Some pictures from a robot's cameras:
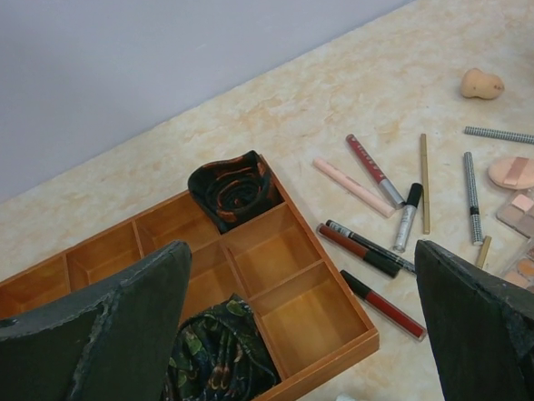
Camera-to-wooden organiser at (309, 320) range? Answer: Roughly 0.394 meters
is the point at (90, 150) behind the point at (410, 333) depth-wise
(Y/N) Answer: Y
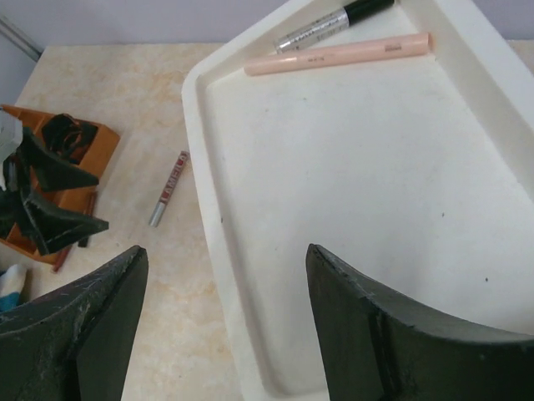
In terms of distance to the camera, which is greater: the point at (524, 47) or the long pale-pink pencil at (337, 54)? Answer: The point at (524, 47)
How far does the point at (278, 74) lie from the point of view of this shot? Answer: Roughly 0.285 meters
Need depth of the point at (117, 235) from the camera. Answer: Roughly 0.582 meters
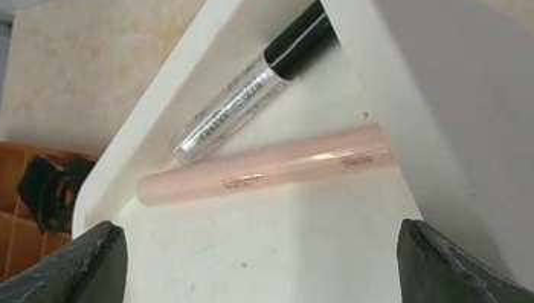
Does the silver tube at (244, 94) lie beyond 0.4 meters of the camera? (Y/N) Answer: N
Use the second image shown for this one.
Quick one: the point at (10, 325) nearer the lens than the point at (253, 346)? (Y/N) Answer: Y
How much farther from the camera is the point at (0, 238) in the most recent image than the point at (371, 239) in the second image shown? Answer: 0.625 meters
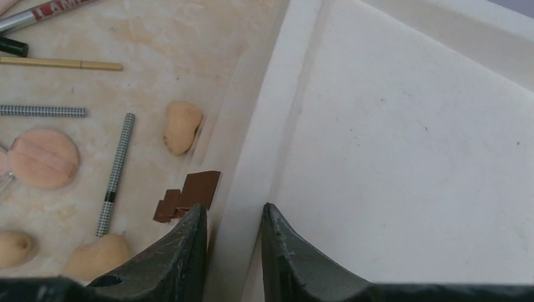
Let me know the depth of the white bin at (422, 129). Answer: Roughly 0.197 meters
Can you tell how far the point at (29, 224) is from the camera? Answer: Roughly 0.314 meters
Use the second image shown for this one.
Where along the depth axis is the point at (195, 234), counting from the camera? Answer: Roughly 0.537 meters
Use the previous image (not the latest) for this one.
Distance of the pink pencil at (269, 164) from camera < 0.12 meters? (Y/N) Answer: N
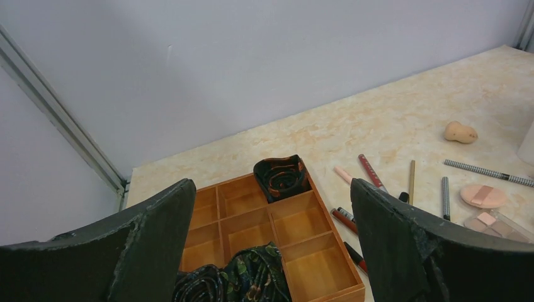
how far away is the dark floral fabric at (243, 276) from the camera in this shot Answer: Roughly 0.347 meters
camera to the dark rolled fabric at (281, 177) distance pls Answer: Roughly 0.508 meters
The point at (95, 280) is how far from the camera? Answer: Roughly 0.067 meters
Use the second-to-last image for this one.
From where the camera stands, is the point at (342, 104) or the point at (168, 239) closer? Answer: The point at (168, 239)
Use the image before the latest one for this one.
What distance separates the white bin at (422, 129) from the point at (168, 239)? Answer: Roughly 0.152 meters
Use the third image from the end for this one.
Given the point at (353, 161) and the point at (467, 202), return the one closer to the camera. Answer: The point at (467, 202)
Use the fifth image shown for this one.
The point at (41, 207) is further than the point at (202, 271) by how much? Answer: Roughly 0.075 meters
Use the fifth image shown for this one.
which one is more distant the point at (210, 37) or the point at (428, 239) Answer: The point at (210, 37)
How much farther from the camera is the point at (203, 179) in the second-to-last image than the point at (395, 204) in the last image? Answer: 0.078 meters
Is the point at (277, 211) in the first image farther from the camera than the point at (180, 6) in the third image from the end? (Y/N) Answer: N
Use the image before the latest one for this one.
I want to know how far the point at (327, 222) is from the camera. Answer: Roughly 0.167 meters
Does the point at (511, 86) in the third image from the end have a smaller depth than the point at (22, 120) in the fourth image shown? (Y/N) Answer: Y
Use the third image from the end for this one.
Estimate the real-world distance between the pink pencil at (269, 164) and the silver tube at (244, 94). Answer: Roughly 0.028 meters
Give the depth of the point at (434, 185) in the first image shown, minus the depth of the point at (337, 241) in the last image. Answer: 0.071 meters
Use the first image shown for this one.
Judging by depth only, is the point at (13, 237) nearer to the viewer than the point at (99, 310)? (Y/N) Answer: N
